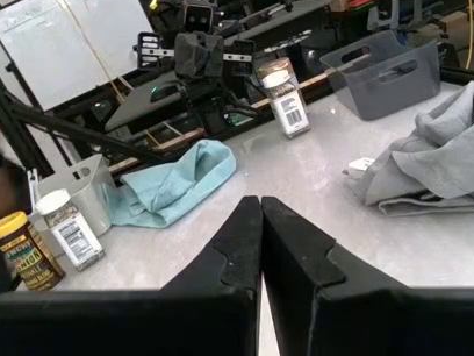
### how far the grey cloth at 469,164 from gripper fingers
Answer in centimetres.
26.2 cm.

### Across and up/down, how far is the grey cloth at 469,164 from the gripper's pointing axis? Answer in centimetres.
Right: 18.2 cm, down: 6.2 cm.

